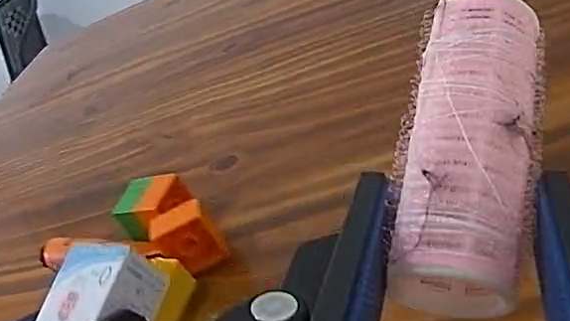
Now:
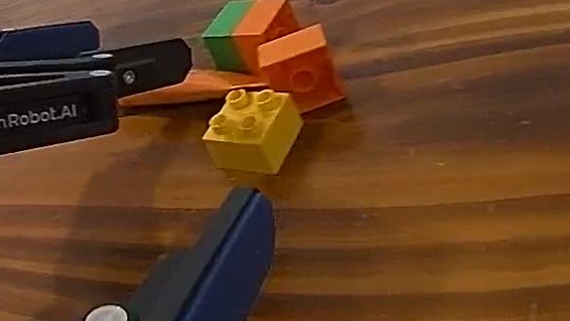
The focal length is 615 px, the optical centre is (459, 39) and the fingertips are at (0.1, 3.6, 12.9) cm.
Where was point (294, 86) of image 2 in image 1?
[182, 252]
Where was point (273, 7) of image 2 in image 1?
[165, 184]
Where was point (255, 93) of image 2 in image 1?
[152, 261]
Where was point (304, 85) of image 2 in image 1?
[190, 251]
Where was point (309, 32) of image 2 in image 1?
[188, 205]
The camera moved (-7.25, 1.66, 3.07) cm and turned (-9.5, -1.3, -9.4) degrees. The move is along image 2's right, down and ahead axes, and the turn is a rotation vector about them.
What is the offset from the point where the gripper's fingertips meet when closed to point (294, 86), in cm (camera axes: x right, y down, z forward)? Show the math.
Same point in image 1: (182, 252)
Lens distortion: too large to triangulate
Estimated depth: about 26.4 cm
Right of the camera: about -7.3 cm
Down from the camera: about 2.1 cm
Offset = (right, down, depth) - fingertips = (-7.3, 2.1, 26.4) - (0.1, 3.6, 12.9) = (-7.4, -1.5, 13.5) cm
If I closed now, would that point be between the fingertips? no
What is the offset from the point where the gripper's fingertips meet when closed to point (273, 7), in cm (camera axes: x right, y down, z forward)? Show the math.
Same point in image 1: (165, 184)
Lens distortion: too large to triangulate
Estimated depth: about 29.3 cm
Right of the camera: about -9.2 cm
Down from the camera: about -1.6 cm
Offset = (right, down, depth) - fingertips = (-9.2, -1.6, 29.3) - (0.1, 3.6, 12.9) = (-9.3, -5.2, 16.4) cm
If I closed now, would that point be between the fingertips? no
